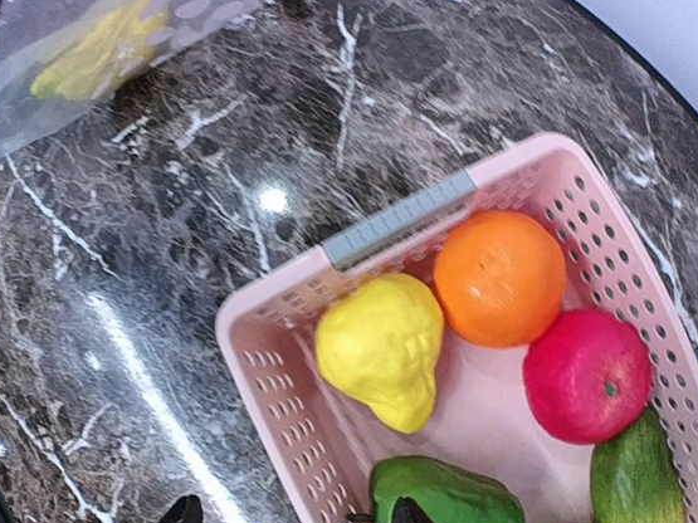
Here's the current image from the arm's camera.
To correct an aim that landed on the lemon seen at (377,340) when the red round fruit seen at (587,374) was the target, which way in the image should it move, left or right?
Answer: right
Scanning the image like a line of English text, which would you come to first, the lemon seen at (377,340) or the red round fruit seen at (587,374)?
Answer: the lemon
